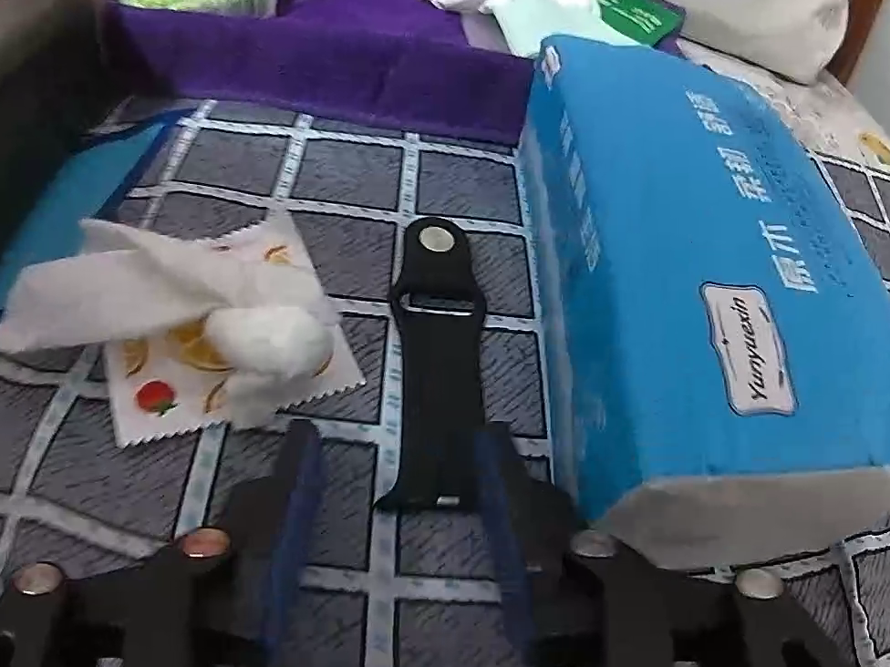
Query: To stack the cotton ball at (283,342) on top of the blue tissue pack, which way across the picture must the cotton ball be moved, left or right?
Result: right
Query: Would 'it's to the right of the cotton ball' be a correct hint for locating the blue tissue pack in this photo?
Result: yes
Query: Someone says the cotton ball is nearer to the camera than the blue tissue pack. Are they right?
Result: no
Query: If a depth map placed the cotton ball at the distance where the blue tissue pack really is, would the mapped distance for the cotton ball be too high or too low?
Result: too low
